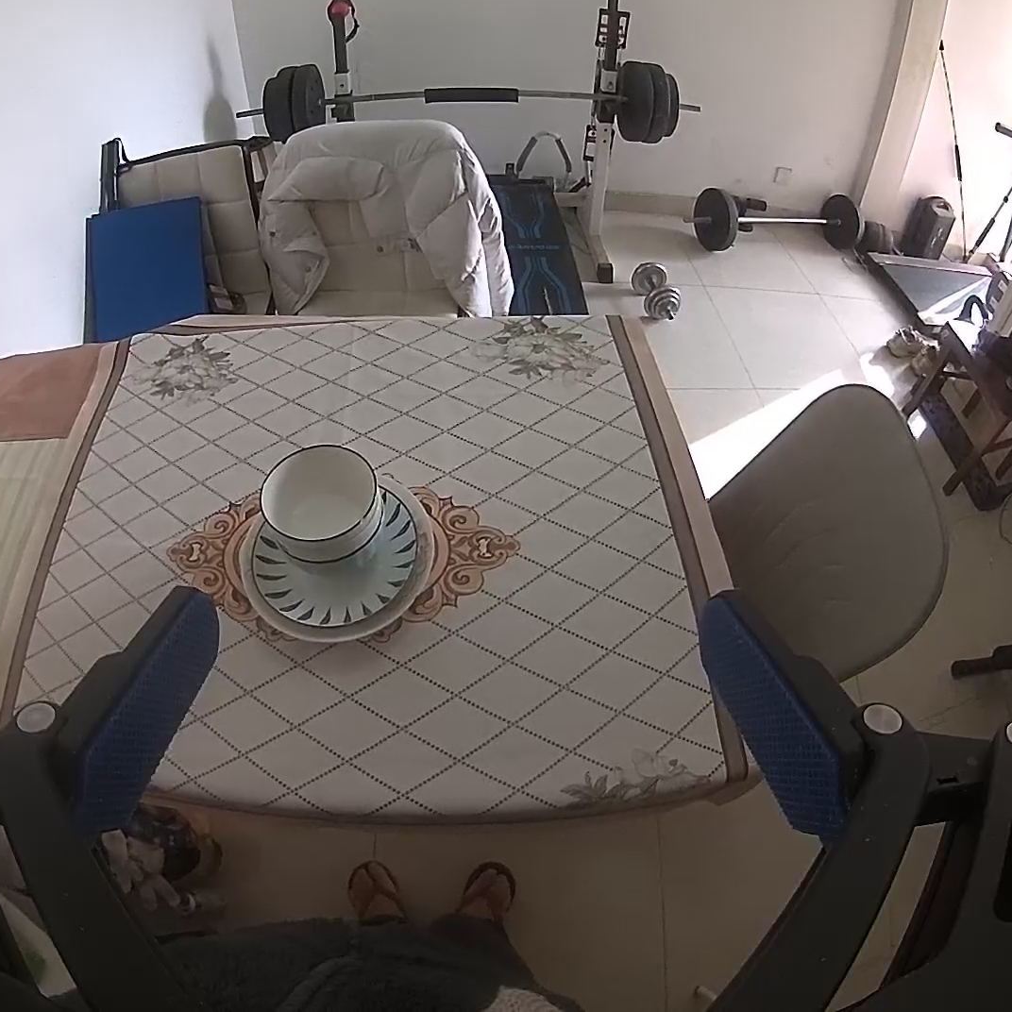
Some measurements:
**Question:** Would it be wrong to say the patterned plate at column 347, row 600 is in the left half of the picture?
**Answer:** No

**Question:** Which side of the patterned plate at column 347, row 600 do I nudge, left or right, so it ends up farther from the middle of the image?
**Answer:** Right

